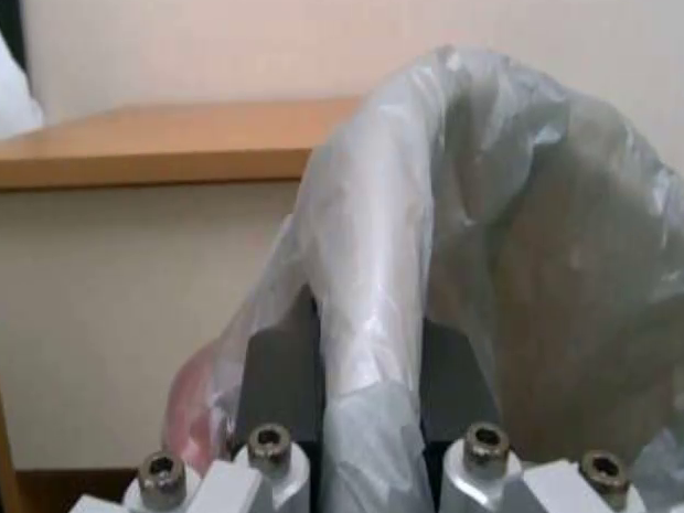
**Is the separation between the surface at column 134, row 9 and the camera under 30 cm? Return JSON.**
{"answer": false}

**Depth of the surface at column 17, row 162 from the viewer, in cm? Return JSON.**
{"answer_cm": 29.7}

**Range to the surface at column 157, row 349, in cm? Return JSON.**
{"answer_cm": 33.8}

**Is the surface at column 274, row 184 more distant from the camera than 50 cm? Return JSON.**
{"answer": false}

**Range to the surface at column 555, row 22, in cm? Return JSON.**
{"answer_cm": 61.6}

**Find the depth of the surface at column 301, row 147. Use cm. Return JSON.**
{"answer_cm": 30.4}

